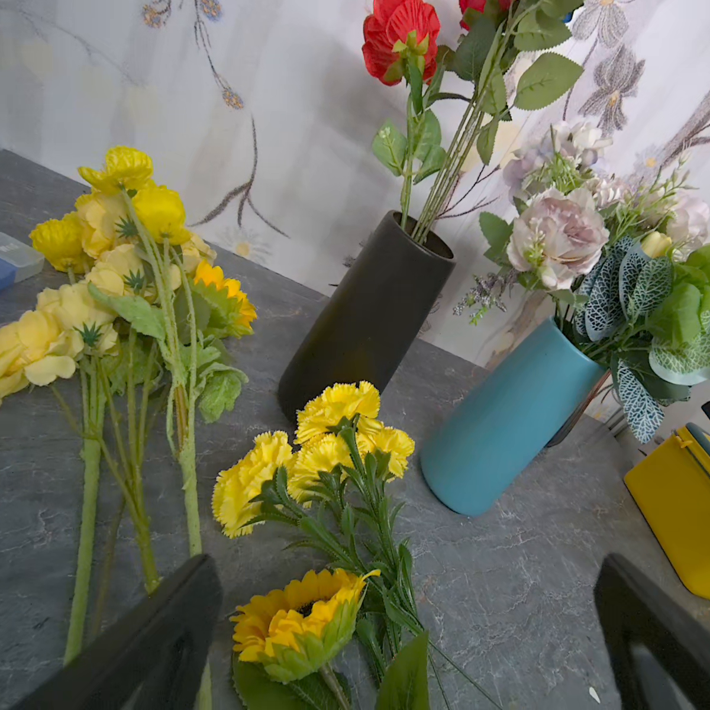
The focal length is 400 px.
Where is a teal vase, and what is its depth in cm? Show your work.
Pixel: (514, 412)
Opposite edges: (437, 497), (573, 345)
Apparent size = sqrt((573 - 437)^2 + (497 - 345)^2) = 204 px
Actual size: about 20.0 cm
Distance from the camera = focal length * actual size / apparent size = 400 * 20.0 / 204 = 39.2 cm
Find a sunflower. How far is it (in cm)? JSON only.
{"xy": [293, 632], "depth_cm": 21.8}
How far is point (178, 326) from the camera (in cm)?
32.3
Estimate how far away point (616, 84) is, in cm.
55.6
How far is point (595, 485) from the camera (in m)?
0.662
